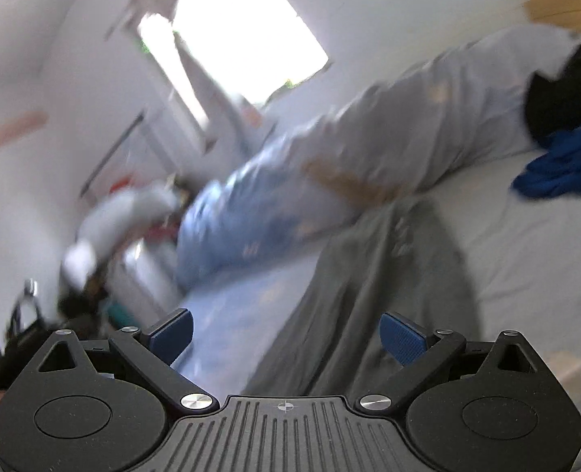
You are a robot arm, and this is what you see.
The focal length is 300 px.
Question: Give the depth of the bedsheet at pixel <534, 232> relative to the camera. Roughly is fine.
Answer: Maybe 0.4 m.

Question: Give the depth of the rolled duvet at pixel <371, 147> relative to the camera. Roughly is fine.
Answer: Maybe 0.8 m.

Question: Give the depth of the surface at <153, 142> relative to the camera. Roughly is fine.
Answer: Maybe 1.8 m.

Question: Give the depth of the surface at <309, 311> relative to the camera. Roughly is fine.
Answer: Maybe 0.6 m.

